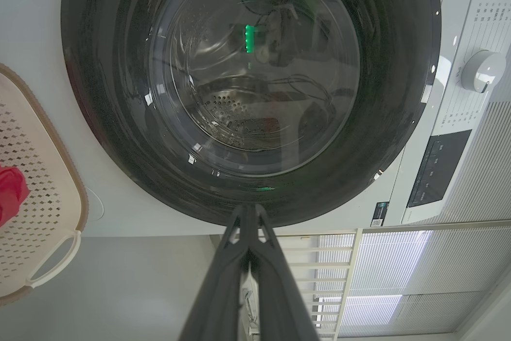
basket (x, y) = (67, 185)
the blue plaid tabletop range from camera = No blue plaid tabletop visible
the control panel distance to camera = 42.6 cm
